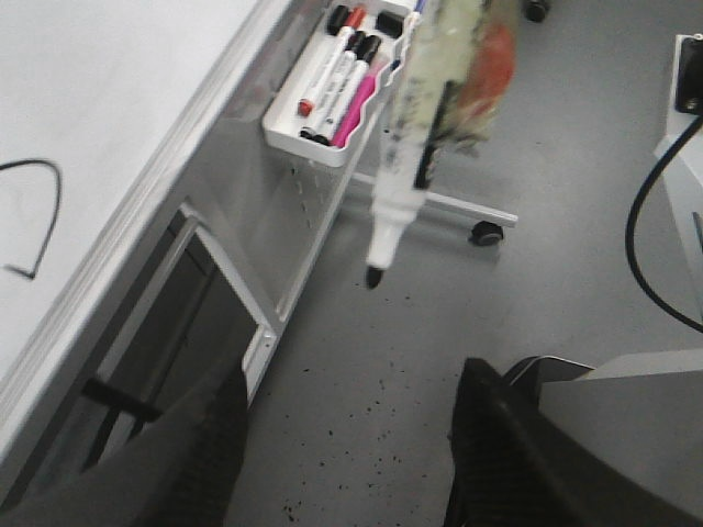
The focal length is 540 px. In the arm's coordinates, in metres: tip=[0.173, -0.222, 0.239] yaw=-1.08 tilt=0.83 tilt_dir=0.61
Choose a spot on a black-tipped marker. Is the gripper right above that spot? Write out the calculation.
Black-tipped marker: pixel (375, 275)
Going straight down, the gripper lands at: (397, 502)
Error right in the image ≈ 0.005 m (measured in the arm's xy plane; from this camera angle, the point appears left of the landing spot)
Error up in the image ≈ 0.036 m
Image right, in the arm's axes = (cos(yaw), sin(yaw)) = (cos(-1.08), sin(-1.08)) = (0.471, -0.882)
Image up, in the arm's axes = (-sin(yaw), cos(yaw)) = (0.882, 0.471)
Move = error right × image right + error up × image up = 0.005 × (0.471, -0.882) + 0.036 × (0.882, 0.471) = (0.034, 0.013) m
Goal = tip + move = (0.173, -0.222) + (0.034, 0.013) = (0.207, -0.209) m
Length of the move = √(0.034² + 0.013²) = 0.036 m
Lined up (within 0.02 m)? 0.036 ≥ 0.02, so no
